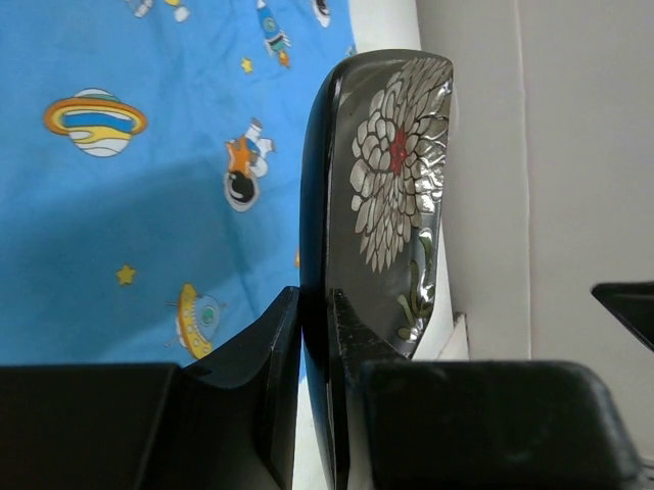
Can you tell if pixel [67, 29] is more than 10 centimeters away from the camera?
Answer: yes
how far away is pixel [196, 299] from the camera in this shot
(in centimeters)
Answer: It's about 28.3 centimeters away.
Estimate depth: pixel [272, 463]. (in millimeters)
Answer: Close to 69 millimeters.
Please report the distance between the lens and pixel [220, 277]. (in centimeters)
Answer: Estimated at 30.1 centimeters.
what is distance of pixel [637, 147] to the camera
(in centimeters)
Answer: It's 61.3 centimeters away.
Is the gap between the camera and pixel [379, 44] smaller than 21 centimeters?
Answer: no
